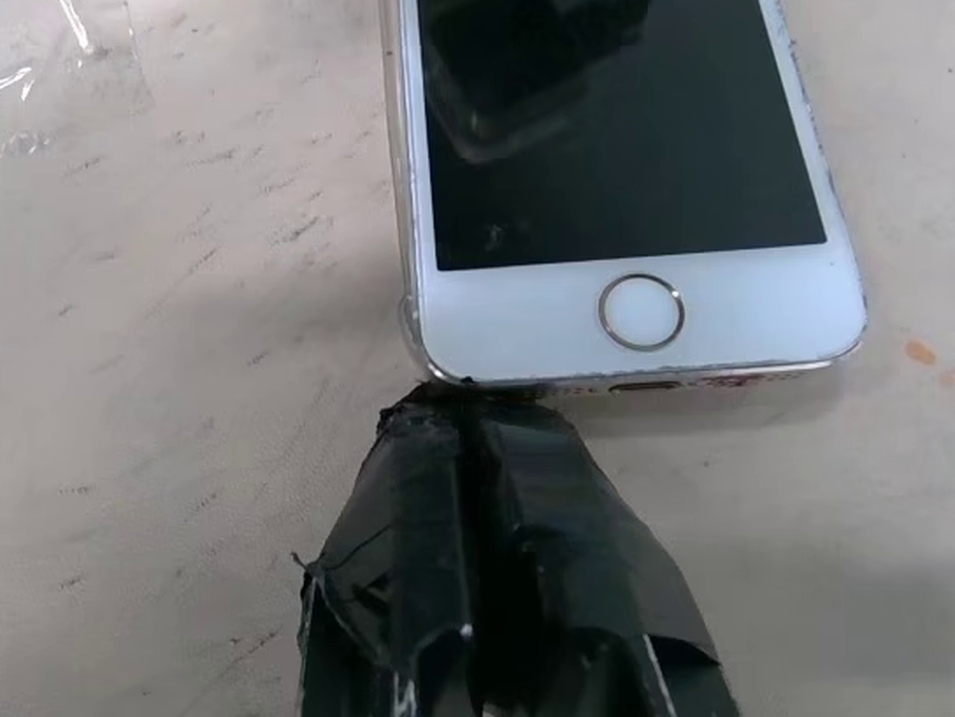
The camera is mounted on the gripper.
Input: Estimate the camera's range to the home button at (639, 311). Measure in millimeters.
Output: The home button at (639, 311) lies at roughly 90 mm from the camera.
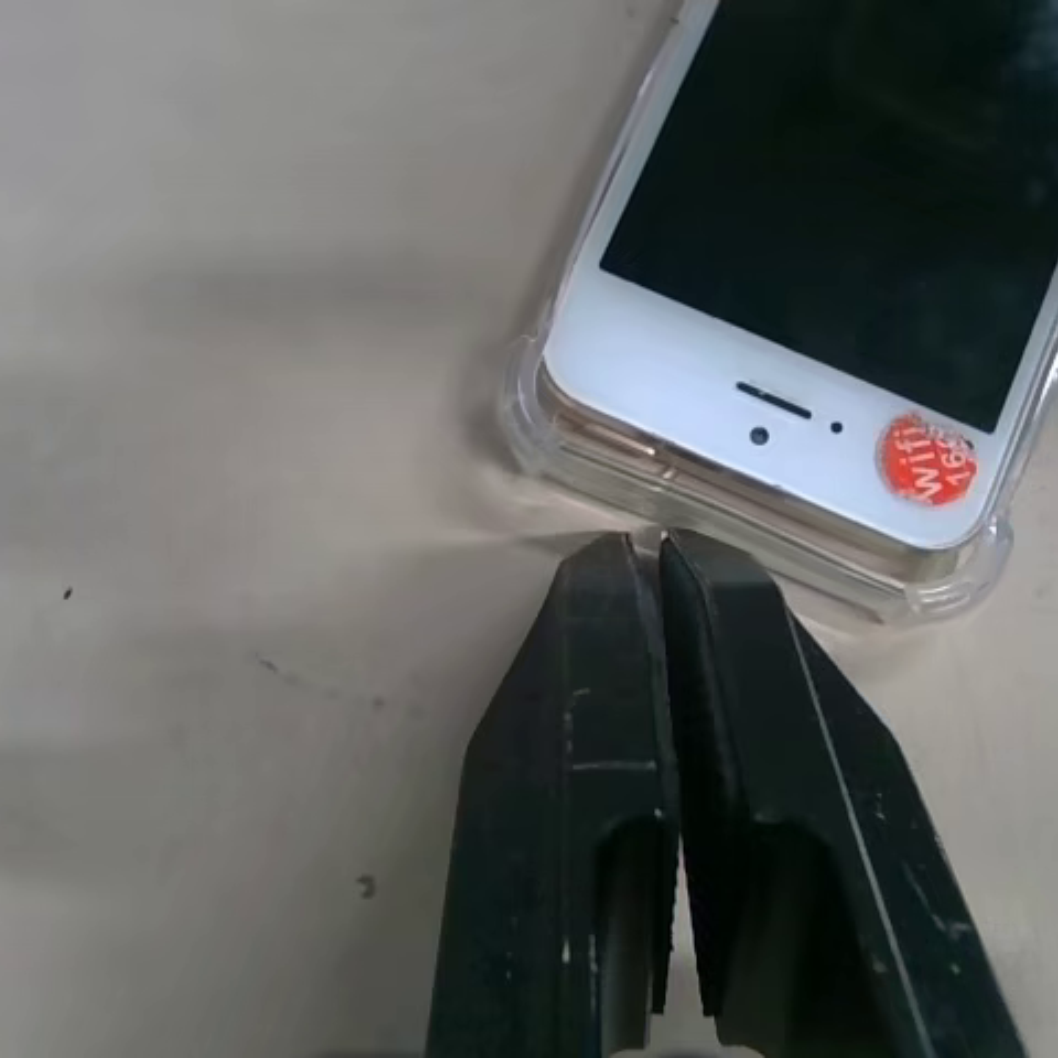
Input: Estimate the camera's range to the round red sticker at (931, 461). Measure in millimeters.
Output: The round red sticker at (931, 461) lies at roughly 99 mm from the camera.
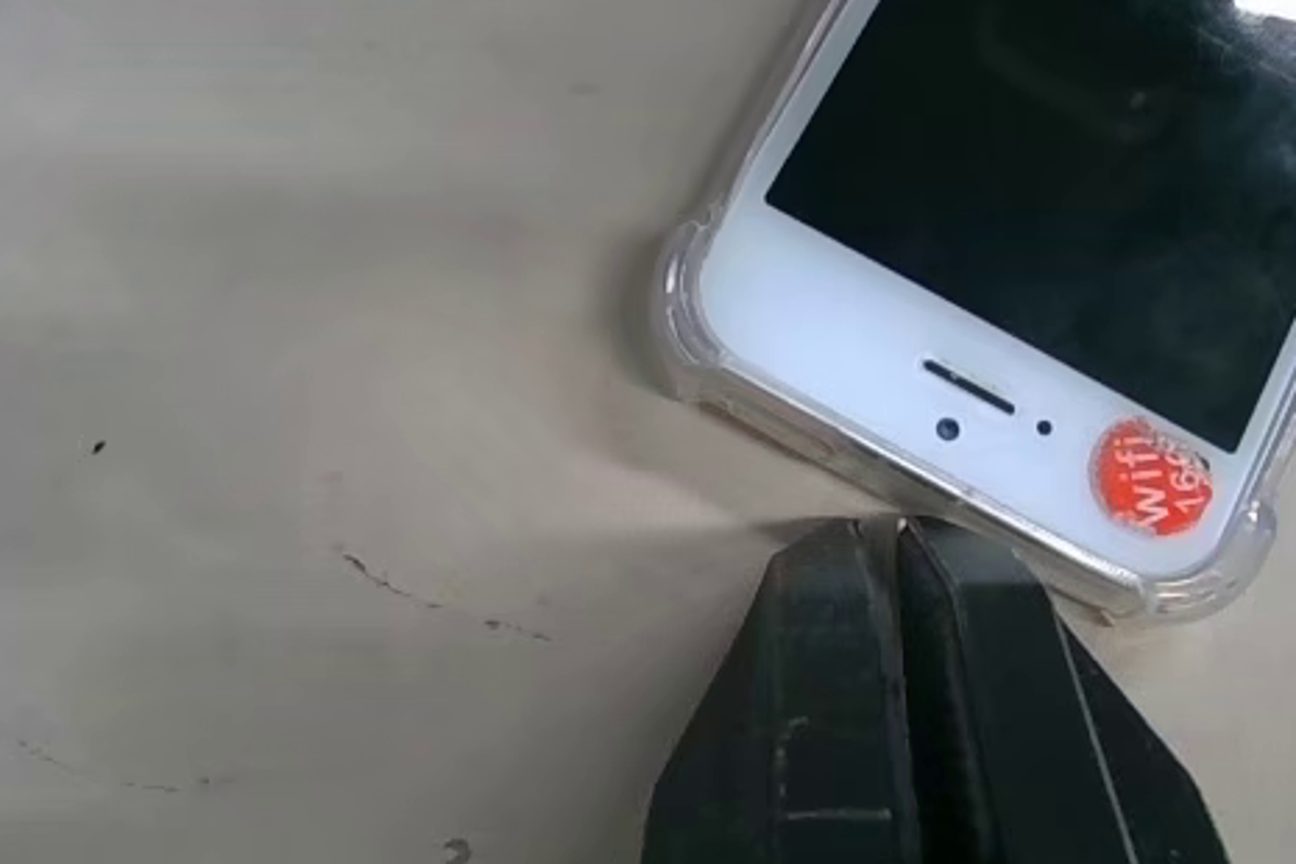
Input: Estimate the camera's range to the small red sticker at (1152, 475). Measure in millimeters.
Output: The small red sticker at (1152, 475) lies at roughly 102 mm from the camera.
